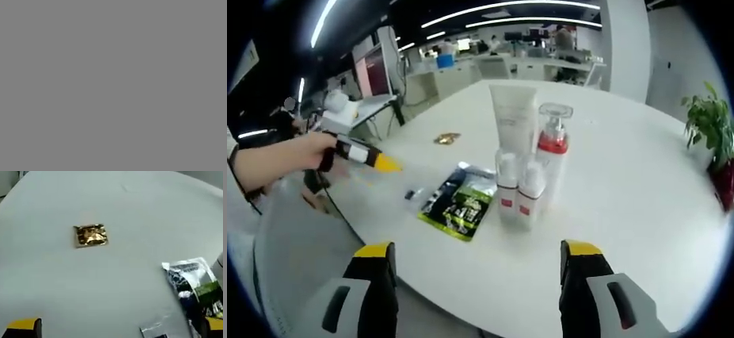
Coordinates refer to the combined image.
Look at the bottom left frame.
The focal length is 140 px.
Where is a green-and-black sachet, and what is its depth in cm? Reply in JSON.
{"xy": [198, 292], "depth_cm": 21.7}
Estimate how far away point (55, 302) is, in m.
0.172
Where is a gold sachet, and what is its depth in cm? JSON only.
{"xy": [90, 235], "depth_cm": 26.9}
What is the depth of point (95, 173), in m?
0.537
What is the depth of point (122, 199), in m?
0.395
